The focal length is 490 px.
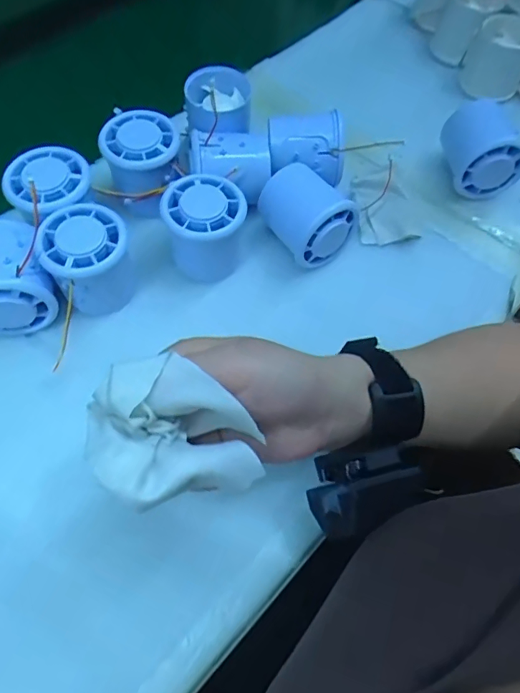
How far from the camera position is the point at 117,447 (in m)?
0.194

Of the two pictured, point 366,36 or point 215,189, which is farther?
point 366,36

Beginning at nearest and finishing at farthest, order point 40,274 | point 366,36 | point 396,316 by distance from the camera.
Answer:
point 40,274 < point 396,316 < point 366,36

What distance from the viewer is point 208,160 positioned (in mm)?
347

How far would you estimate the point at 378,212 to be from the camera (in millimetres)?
388

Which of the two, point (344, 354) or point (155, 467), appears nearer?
point (155, 467)

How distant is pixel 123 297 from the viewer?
1.149 ft

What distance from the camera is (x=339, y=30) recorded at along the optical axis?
60.1 cm

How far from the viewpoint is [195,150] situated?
350mm

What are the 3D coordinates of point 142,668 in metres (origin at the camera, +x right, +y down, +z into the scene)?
(-0.061, 0.168, 0.255)

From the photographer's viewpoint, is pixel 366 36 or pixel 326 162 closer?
pixel 326 162

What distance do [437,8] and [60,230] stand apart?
17.00 inches

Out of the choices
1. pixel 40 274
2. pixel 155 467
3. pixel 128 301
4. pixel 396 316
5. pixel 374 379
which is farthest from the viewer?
pixel 396 316

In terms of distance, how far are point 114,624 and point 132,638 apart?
0.012 metres

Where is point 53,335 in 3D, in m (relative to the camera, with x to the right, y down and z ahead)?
(-0.140, -0.008, 0.332)

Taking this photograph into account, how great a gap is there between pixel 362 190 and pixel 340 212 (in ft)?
0.248

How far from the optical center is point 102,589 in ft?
0.887

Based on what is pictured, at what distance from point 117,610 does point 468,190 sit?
0.395 meters

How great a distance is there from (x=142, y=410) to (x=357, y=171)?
0.970ft

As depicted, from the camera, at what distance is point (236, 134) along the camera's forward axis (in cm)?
35.8

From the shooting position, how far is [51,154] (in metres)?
0.337

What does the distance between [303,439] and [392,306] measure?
0.194 metres

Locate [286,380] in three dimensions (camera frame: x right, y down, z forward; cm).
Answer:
(1.2, 1.5, 21.1)
